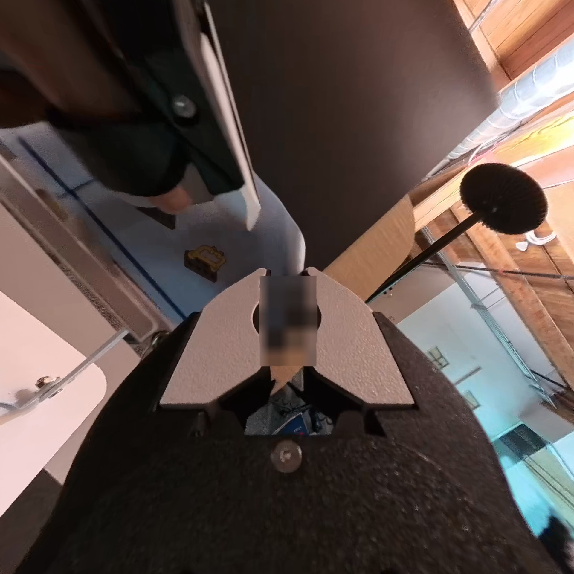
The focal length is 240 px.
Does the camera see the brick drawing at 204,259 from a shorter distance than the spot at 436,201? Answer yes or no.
Yes.
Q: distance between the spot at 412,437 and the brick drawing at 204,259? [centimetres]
13.4 centimetres.
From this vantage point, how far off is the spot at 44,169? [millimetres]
120 millimetres.
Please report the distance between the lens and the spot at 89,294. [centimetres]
33.1 centimetres.
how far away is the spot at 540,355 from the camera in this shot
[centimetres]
430.8 centimetres.
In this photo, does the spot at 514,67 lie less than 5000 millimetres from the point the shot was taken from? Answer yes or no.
Yes.
